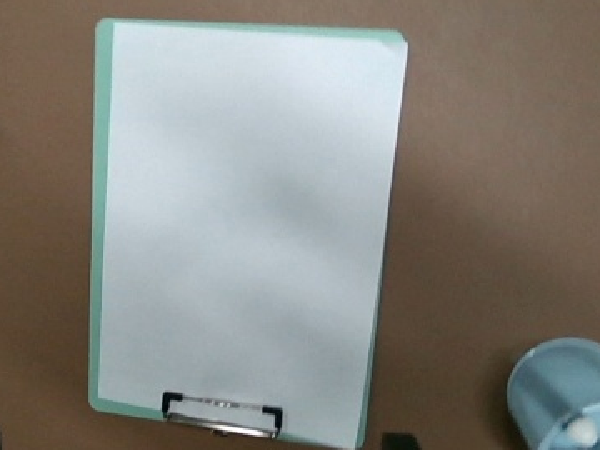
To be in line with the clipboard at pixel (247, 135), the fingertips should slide 2 centimetres to the right.
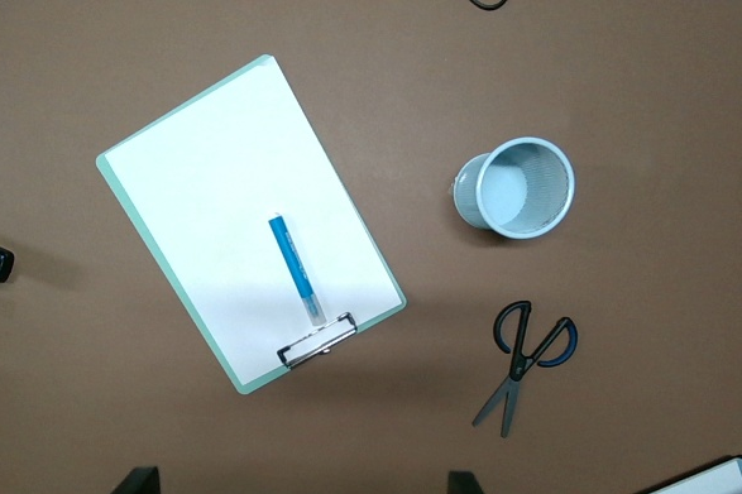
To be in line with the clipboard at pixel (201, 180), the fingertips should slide 14 centimetres to the left.
